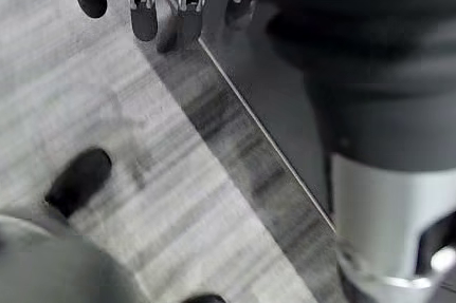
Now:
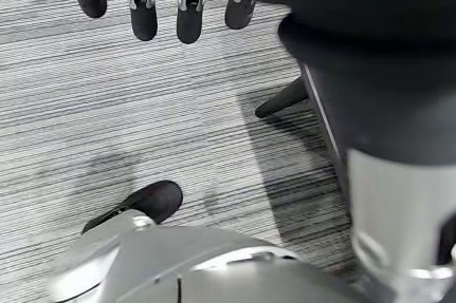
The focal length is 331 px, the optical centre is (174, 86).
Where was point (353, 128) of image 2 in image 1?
on the gripper
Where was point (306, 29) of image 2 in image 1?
on the gripper
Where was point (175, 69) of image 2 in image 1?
[69, 44]
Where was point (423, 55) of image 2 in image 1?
on the gripper
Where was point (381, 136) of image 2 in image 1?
on the gripper
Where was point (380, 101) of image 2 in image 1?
on the gripper
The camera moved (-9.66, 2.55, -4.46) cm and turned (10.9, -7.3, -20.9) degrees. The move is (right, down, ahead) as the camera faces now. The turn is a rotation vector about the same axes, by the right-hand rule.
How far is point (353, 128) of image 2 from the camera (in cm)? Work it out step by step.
Same point in image 1: it moves with the camera, so can't triangulate
Estimated depth ≈ 6.9 cm
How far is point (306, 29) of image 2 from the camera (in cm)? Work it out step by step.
Same point in image 1: it moves with the camera, so can't triangulate
Estimated depth ≈ 6.5 cm
